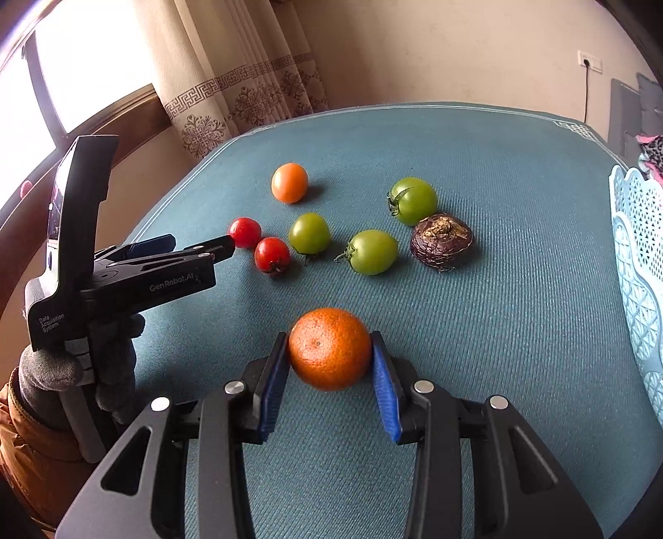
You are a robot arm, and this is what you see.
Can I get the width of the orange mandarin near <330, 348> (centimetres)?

3.6

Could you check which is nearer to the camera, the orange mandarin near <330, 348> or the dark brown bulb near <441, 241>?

orange mandarin

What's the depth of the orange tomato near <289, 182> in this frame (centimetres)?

22.4

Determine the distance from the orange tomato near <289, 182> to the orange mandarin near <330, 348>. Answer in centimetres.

17.3

